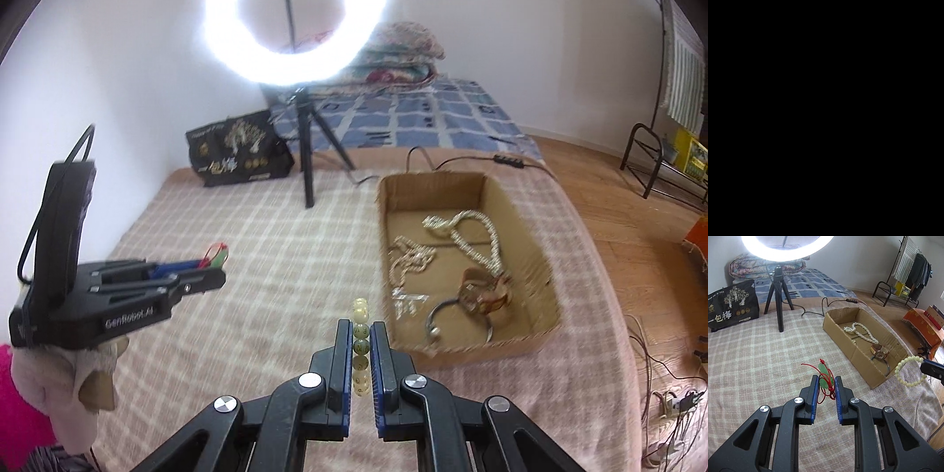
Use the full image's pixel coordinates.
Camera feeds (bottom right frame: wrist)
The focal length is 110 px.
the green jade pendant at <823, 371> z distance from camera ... 0.129 meters
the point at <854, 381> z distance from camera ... 0.267 meters
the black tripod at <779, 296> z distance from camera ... 0.284 meters
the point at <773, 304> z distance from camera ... 0.417 meters
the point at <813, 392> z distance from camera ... 0.096 meters
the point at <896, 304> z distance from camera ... 1.943 meters
